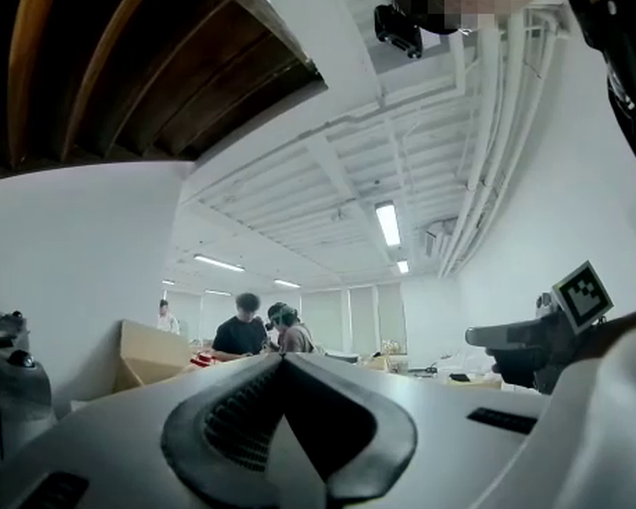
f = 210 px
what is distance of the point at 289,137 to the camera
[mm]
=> Around 1319 millimeters.
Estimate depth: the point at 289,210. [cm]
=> The point at 289,210 sits about 273.7 centimeters away.
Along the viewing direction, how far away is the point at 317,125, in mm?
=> About 1240 millimeters.
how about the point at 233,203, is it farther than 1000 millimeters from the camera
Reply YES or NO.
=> YES
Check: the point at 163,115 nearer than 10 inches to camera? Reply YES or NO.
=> NO
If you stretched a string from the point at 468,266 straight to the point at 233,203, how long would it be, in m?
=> Roughly 4.481 meters.
